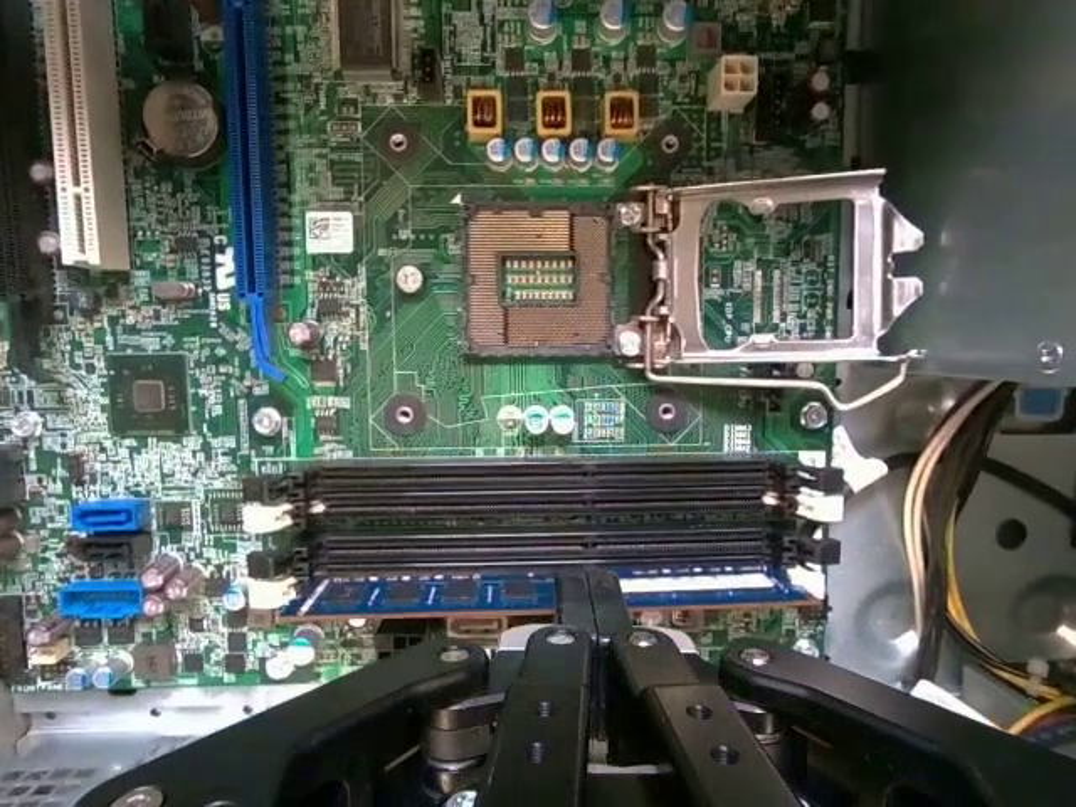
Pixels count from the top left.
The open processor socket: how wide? 1.5 in
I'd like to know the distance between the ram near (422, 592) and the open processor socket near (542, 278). 3.6 in
